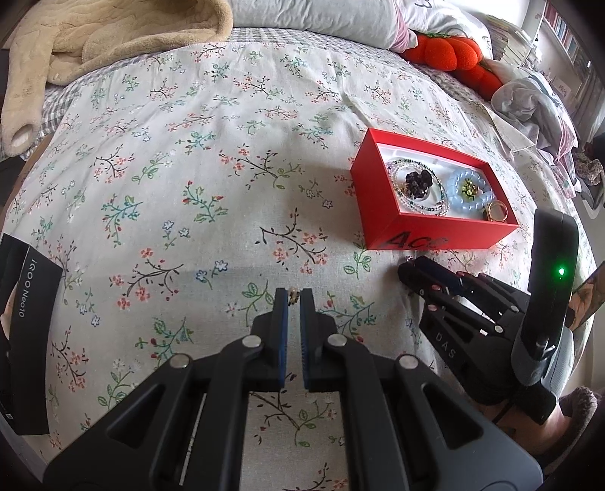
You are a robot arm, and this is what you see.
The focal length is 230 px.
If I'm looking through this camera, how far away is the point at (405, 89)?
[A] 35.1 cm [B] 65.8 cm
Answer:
[A]
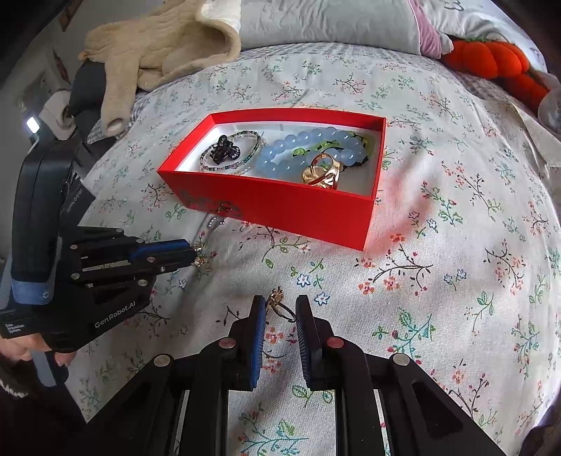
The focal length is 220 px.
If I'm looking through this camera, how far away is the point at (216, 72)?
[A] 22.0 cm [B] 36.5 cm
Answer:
[B]
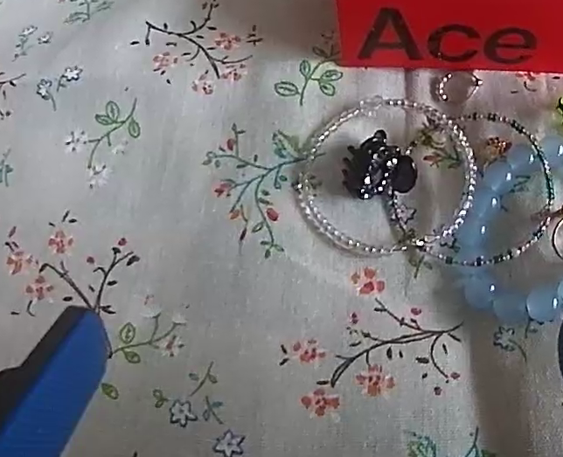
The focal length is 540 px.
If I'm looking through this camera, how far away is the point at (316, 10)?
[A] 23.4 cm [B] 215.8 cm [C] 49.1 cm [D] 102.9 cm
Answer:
[A]
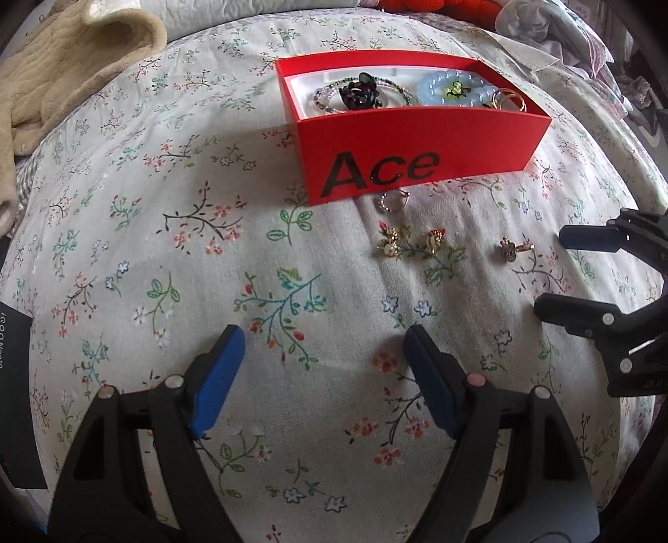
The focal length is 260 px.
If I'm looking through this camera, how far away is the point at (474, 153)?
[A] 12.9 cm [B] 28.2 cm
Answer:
[A]
